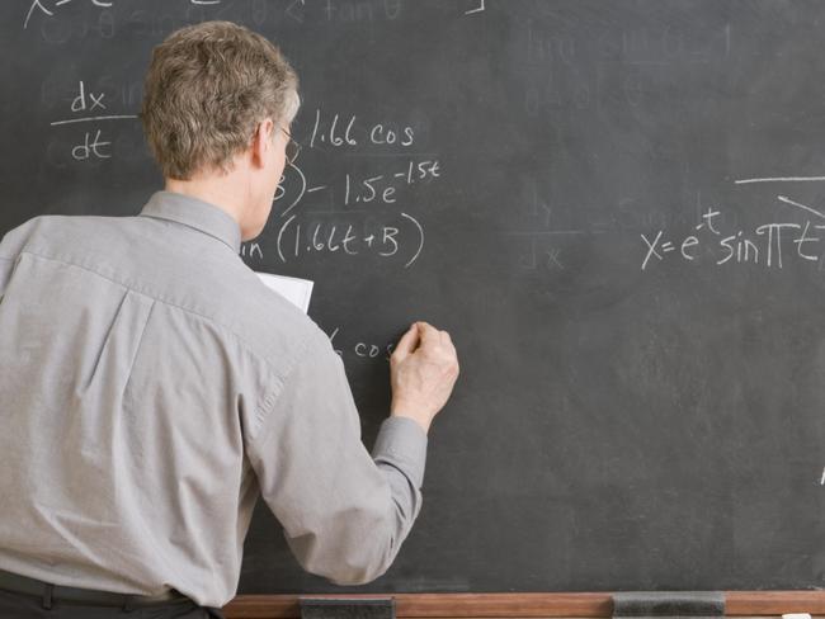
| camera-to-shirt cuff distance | 161 cm |
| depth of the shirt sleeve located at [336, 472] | 143 cm |
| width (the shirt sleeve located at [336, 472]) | 17 cm |
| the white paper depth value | 179 cm |
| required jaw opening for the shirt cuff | 8 cm |
